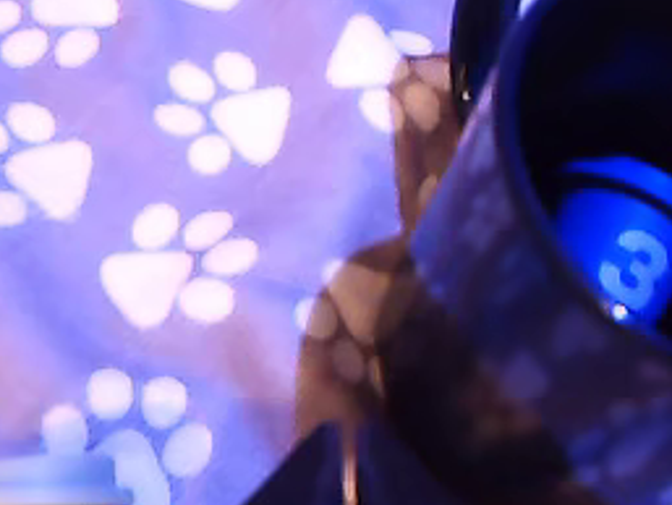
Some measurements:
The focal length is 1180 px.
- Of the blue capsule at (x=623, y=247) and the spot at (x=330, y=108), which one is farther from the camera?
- The farther one is the spot at (x=330, y=108).
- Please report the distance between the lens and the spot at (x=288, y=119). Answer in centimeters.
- It's about 27.2 cm away.
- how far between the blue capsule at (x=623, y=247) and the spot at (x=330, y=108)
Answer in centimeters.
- The distance is about 8.0 cm.
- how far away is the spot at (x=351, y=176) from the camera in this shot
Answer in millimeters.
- 266 mm from the camera.
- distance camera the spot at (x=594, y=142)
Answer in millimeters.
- Around 242 mm.
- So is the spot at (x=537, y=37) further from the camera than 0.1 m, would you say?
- Yes
